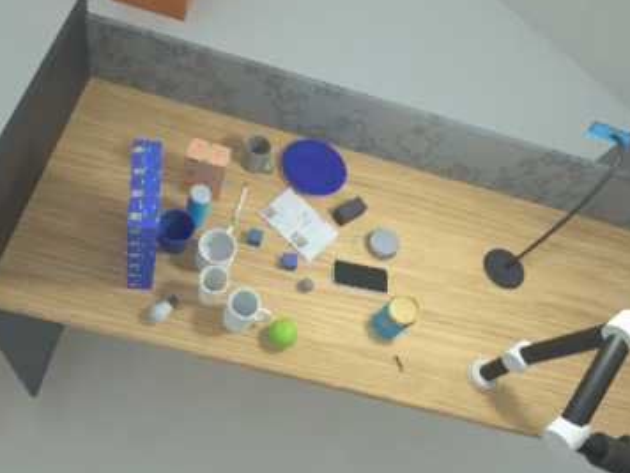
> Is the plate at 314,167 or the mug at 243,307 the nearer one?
The mug
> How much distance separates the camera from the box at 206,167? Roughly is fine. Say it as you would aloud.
One hundred thirty-three centimetres
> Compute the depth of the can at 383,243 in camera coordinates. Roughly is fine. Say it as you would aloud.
One hundred fifty centimetres
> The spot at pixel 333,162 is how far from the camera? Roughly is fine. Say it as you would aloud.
One hundred sixty-one centimetres
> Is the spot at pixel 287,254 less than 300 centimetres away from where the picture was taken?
Yep
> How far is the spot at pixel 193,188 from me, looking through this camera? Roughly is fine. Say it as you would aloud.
One hundred thirty centimetres
